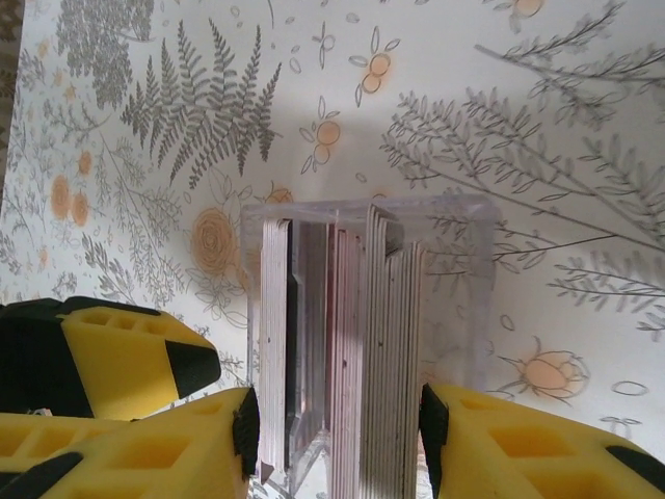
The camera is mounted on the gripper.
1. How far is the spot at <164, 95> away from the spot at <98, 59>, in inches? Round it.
Straight line: 4 in.
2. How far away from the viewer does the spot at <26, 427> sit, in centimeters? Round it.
Looks like 11 cm.
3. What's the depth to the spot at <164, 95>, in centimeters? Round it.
Roughly 26 cm from the viewpoint.
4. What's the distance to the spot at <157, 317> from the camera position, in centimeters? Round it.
Depth: 18 cm.
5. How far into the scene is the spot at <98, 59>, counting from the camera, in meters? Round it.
0.32 m from the camera.
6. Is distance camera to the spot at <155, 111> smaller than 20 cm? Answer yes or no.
No
